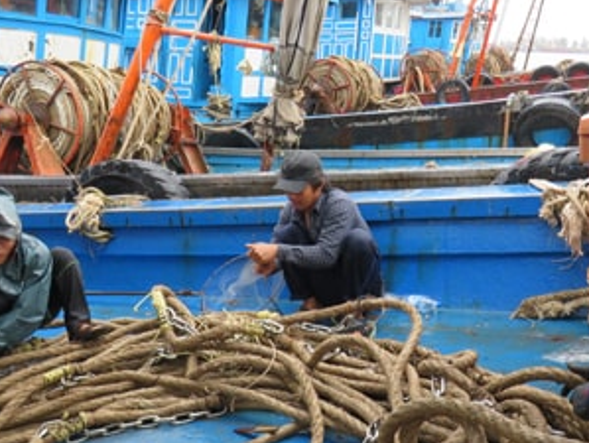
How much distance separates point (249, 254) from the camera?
3.98 meters

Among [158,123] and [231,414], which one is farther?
[158,123]

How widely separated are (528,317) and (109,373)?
7.30 ft

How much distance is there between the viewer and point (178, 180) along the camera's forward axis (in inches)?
247

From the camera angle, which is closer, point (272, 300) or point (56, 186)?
point (272, 300)

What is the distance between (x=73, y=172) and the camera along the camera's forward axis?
24.9 feet

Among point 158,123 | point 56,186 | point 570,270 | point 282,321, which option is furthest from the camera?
point 158,123

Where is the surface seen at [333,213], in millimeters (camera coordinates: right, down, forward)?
(204, -38, 4199)

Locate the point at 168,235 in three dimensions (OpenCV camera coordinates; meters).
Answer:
(-0.79, 0.09, 5.33)

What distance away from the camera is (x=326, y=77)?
1396cm

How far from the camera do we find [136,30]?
17.5m

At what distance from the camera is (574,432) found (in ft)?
8.35

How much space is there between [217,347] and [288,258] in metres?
0.71

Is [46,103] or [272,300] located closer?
[272,300]

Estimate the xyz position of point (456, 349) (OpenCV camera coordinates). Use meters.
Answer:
(0.78, 0.62, 3.92)

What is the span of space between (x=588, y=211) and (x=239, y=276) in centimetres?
189

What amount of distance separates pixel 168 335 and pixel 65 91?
464cm

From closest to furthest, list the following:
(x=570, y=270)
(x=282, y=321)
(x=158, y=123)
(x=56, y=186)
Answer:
(x=282, y=321) < (x=570, y=270) < (x=56, y=186) < (x=158, y=123)

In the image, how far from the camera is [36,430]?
9.92 ft

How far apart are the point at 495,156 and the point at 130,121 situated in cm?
345

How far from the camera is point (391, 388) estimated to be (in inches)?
112

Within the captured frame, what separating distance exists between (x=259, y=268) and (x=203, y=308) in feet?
1.35

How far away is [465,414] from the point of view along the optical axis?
1.73 metres
